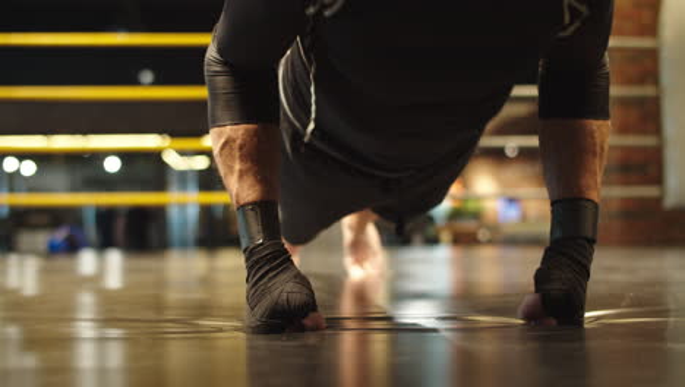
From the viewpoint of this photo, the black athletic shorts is 2.64 meters away.
